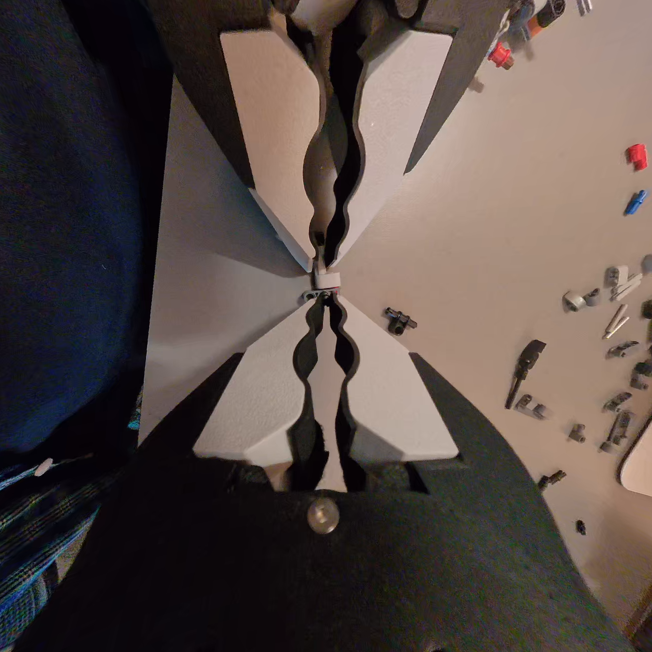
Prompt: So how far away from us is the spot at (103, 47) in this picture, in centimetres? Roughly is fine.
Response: About 12 centimetres from the camera.

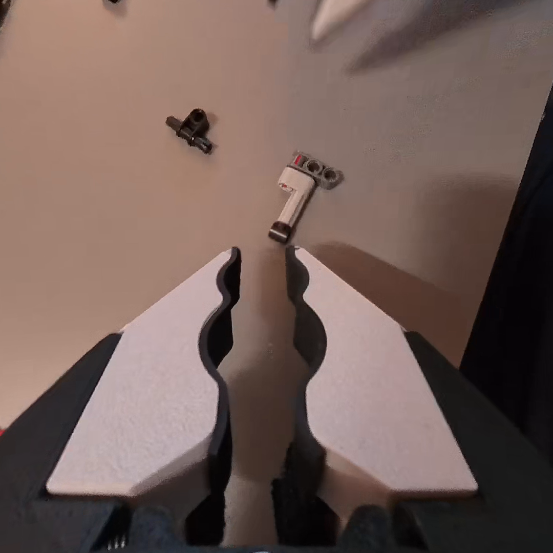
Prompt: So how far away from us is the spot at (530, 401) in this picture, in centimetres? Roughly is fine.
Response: About 16 centimetres from the camera.

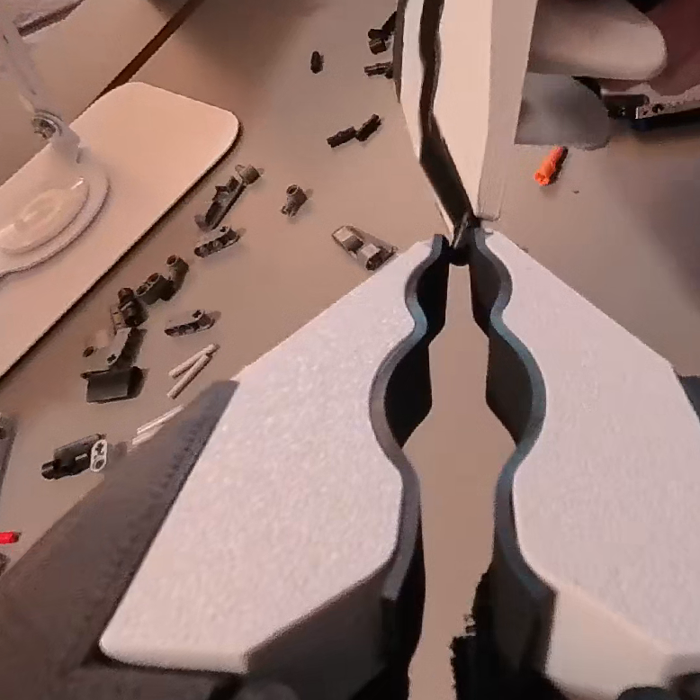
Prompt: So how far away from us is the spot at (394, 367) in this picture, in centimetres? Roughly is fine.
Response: About 10 centimetres from the camera.

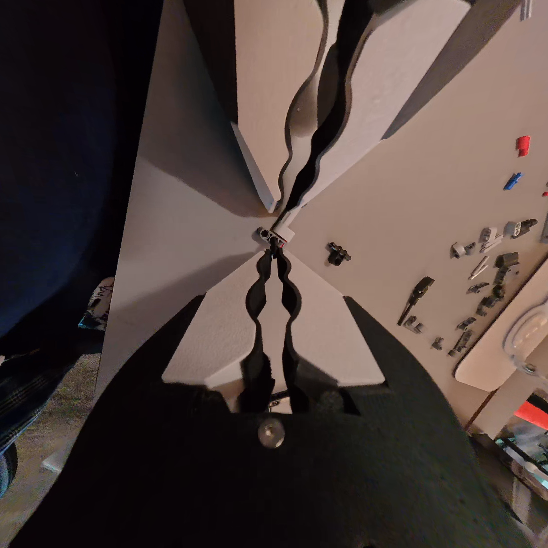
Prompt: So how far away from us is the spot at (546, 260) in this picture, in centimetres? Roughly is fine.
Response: About 29 centimetres from the camera.

